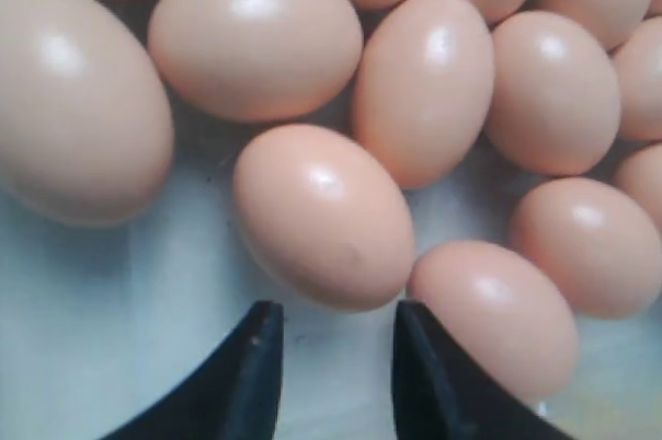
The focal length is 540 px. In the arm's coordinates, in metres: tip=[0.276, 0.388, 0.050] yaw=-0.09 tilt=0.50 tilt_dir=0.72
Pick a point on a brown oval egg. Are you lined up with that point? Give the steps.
Brown oval egg: pixel (257, 37)
Where the gripper would land: (310, 316)
Error right in the image: about -0.016 m
Error up in the image: about 0.070 m
Image right, in the arm's axes = (cos(yaw), sin(yaw)) = (cos(-0.09), sin(-0.09)) = (0.996, -0.090)
Image up, in the arm's axes = (-sin(yaw), cos(yaw)) = (0.090, 0.996)
Move = error right * image right + error up * image up = -0.016 * (0.996, -0.090) + 0.070 * (0.090, 0.996) = (-0.010, 0.071) m
New position = tip + move = (0.276, 0.388) + (-0.010, 0.071) = (0.266, 0.459) m
Length of the move = sqrt((-0.010)^2 + 0.071^2) = 0.072 m
Lined up (within 0.02 m)? 0.072 >= 0.02, so no
